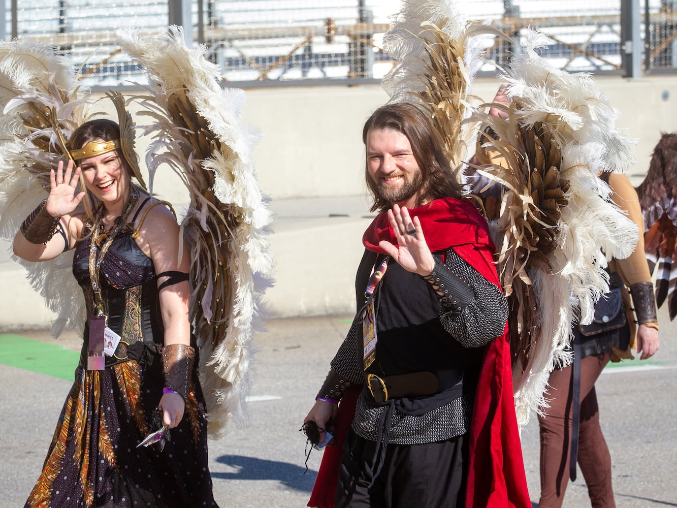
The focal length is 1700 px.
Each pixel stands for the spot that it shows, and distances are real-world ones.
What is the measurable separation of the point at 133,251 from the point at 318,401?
866 mm

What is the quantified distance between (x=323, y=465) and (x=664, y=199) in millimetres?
3072

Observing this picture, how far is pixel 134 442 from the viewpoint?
6012 millimetres

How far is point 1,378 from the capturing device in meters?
12.7

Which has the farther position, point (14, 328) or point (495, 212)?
point (14, 328)

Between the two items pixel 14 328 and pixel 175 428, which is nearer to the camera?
pixel 175 428

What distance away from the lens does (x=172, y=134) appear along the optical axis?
20.1 ft

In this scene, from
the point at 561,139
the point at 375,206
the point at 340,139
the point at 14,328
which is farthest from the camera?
the point at 340,139

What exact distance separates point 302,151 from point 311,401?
12396mm

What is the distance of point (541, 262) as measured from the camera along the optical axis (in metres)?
5.27

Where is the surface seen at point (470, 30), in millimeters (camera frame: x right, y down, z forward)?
(476, -807, 6124)

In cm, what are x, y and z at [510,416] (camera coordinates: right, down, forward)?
(50, 48, 496)

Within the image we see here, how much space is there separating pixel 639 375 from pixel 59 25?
11370 millimetres

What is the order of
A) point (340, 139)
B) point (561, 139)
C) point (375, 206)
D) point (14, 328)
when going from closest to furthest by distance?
point (561, 139), point (375, 206), point (14, 328), point (340, 139)

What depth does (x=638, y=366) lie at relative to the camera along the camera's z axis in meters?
13.7

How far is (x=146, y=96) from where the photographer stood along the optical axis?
250 inches

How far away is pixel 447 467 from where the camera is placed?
501 cm

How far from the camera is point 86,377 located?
241 inches

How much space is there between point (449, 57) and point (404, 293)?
1.35 metres

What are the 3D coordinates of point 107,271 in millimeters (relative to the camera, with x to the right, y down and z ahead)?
(-815, 60, 5992)

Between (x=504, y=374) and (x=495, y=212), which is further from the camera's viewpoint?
(x=495, y=212)

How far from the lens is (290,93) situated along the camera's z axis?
77.8 ft

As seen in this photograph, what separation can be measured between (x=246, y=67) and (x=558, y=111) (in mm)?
19395
